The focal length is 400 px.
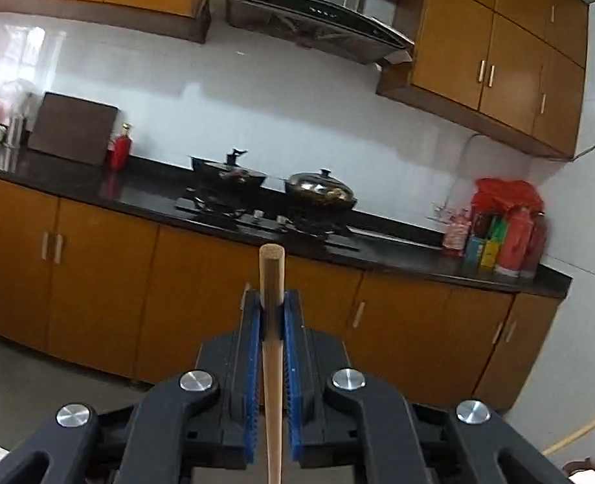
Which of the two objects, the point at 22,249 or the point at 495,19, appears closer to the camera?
the point at 22,249

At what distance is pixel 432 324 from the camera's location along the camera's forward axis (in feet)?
5.276

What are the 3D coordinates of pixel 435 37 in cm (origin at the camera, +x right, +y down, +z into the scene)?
(62.3, -88.0, 151.7)

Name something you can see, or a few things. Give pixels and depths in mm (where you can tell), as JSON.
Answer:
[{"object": "wooden chopstick", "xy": [272, 365]}, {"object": "range hood", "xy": [320, 2], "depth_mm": 1307}]

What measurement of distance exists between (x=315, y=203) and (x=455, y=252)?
95.6 centimetres

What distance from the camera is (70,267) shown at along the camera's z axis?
1.288 meters

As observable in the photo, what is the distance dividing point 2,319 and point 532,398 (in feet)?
8.385

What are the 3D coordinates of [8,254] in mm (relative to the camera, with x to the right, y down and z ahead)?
(-1091, 75, 1229)

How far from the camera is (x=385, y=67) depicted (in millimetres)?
1811

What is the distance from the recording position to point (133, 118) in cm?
172.6

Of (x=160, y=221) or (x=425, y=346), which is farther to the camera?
(x=425, y=346)

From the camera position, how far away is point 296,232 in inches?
59.92

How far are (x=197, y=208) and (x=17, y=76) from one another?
50.43 inches

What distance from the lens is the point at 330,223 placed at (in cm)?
173.4

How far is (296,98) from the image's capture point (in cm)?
184.7

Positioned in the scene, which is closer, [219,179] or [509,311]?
[219,179]

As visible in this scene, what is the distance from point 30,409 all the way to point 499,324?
198.3 centimetres

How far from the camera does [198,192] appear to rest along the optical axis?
1677mm
